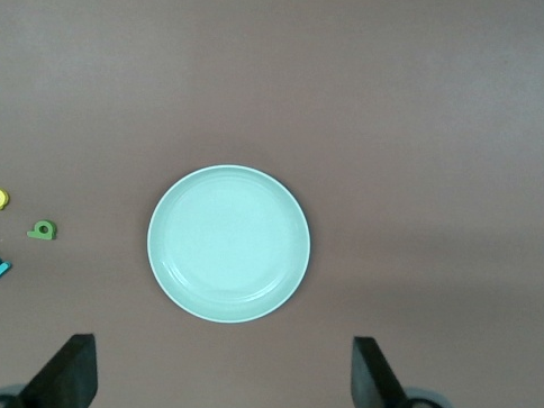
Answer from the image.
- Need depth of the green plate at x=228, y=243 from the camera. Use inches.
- 21.8 in.
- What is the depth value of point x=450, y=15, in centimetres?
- 51.4 cm.
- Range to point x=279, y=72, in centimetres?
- 52.2 cm.
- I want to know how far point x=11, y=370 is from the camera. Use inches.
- 23.0 in.
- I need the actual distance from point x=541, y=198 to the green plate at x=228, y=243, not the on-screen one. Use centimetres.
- 39.8 cm.
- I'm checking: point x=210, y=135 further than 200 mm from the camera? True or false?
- True.
